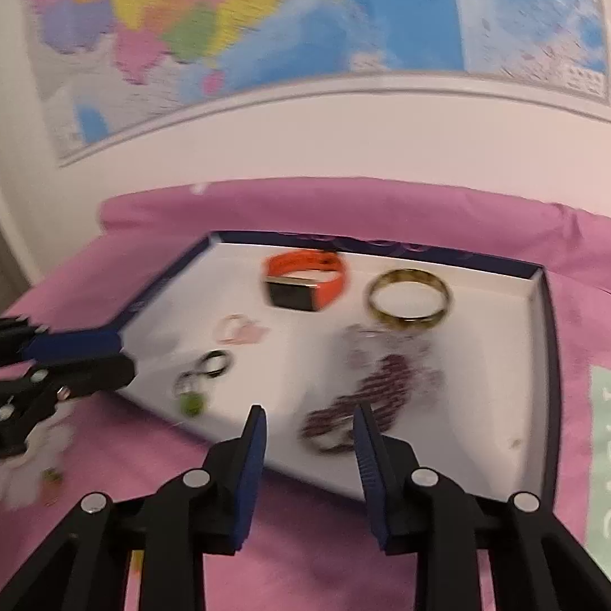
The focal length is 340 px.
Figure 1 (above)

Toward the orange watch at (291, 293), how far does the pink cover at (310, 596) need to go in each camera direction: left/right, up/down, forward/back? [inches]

0.5 in left, then 5.6 in up, then 5.1 in forward

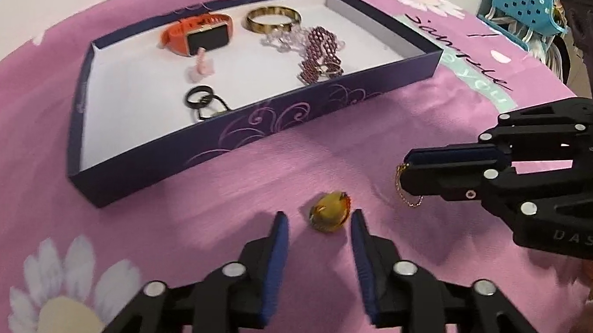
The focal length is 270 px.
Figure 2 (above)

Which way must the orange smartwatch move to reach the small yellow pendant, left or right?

right

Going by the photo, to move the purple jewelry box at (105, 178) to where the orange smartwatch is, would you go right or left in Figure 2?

right

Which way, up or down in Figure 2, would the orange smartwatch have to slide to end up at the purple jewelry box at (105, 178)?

down

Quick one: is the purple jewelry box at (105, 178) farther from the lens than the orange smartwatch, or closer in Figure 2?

closer

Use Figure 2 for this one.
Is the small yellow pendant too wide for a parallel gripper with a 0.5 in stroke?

yes

